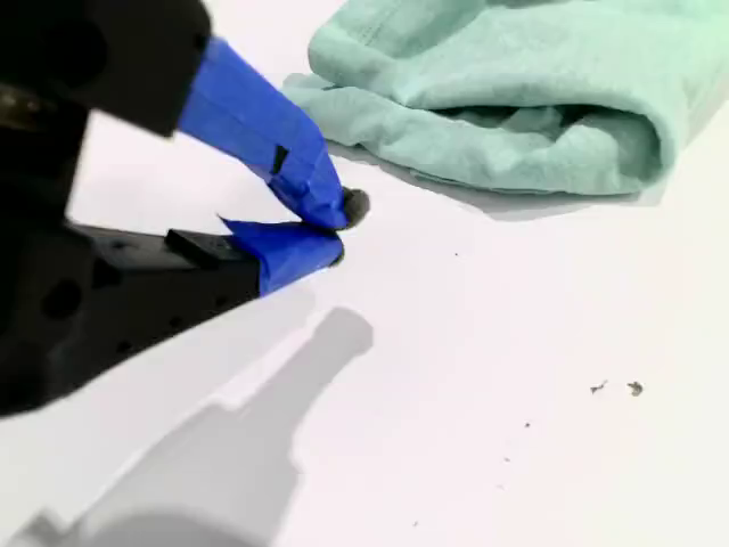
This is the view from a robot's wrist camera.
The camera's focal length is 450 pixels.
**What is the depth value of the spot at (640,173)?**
121 millimeters

